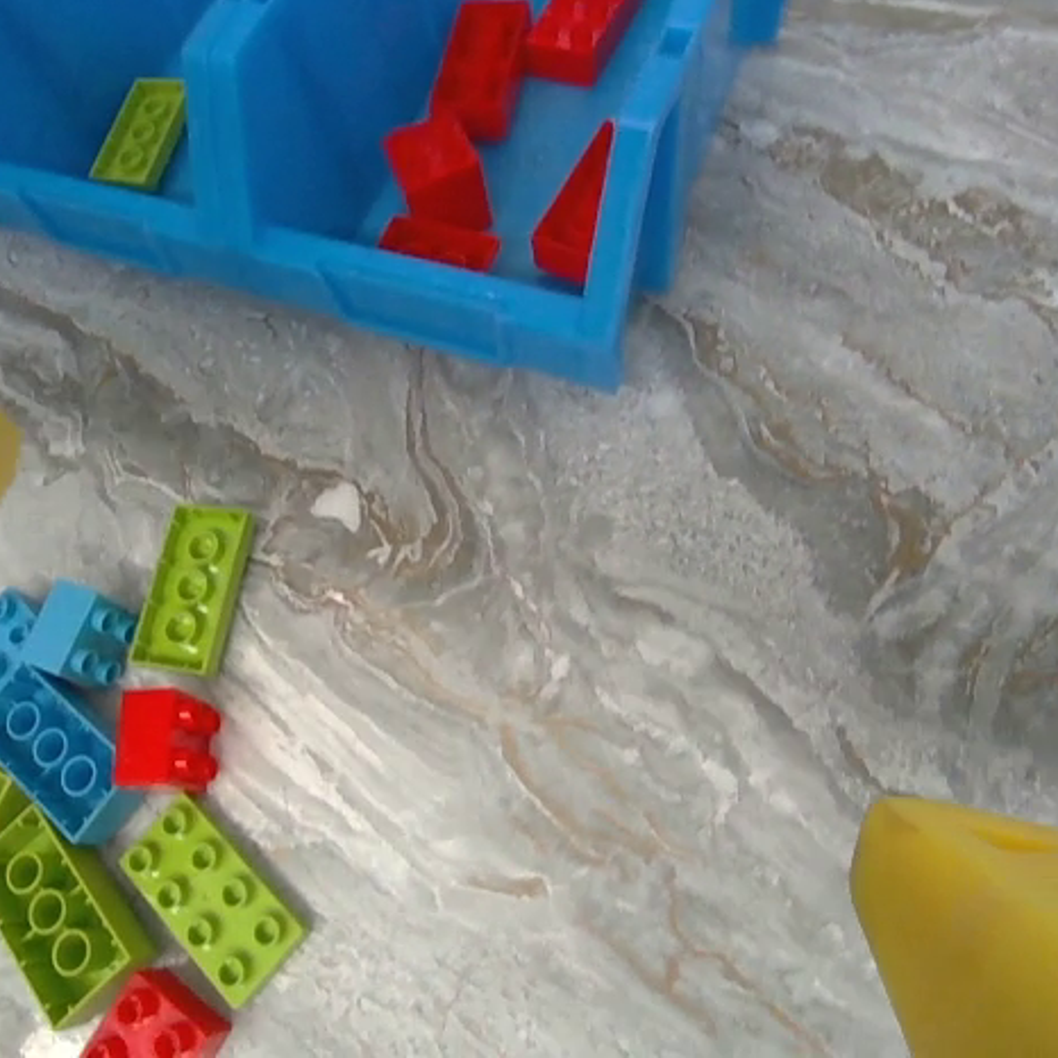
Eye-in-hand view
<question>Which direction, right or left from the camera's perspective, does the lime green brick at pixel [232, 922] travel if someone pushes it directly away from the small red plastic brick at pixel [434, 160]?</question>
<answer>left</answer>
<question>Does a band rising from the image's bottom edge touch the small red plastic brick at pixel [434, 160] before it touches the lime green brick at pixel [232, 922]?</question>
<answer>no</answer>
<question>A crop window starts centred on the image; to bring it closer to the lime green brick at pixel [232, 922], should it slide right or left?</question>
<answer>left</answer>
